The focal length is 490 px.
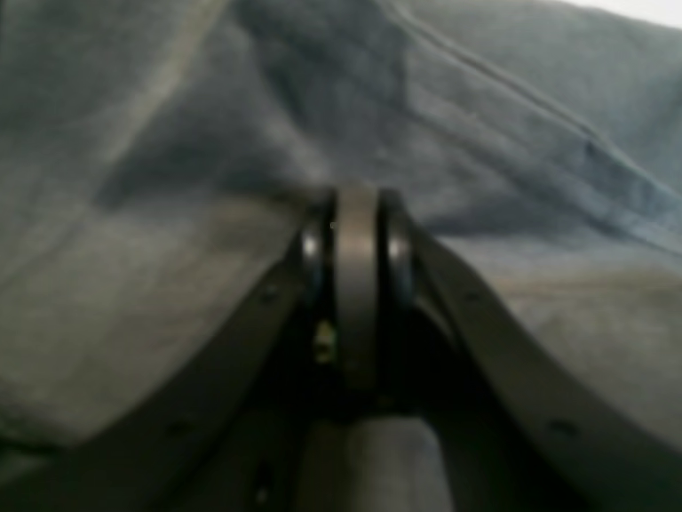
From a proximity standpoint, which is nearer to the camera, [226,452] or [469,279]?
[226,452]

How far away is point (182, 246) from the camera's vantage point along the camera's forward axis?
0.11 metres

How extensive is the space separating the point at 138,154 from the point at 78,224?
0.02 metres

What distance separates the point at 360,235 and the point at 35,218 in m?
0.07

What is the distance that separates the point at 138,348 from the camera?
0.332 ft

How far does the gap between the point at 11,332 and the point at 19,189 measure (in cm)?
2.8

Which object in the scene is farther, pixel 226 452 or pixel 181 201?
pixel 181 201

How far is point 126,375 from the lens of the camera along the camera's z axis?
3.91 inches

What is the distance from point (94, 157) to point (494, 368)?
3.40 inches

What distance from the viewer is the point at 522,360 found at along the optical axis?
0.07m

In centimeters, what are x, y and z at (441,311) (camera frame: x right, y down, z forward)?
(1.7, 0.9, 7.9)

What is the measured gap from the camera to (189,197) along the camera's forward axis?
107 mm

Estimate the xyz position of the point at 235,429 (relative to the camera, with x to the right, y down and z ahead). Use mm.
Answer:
(-13, 21, 61)

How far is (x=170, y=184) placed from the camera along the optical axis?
0.345ft

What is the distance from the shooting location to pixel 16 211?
10.0 cm

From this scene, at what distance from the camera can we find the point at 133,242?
105mm

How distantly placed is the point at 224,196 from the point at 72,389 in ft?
0.16

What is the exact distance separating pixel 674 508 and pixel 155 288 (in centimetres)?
9.4

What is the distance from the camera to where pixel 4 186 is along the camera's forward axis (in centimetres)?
10.0

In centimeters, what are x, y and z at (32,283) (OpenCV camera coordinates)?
(-6.1, 0.5, 10.0)

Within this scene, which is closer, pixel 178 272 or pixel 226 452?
pixel 226 452
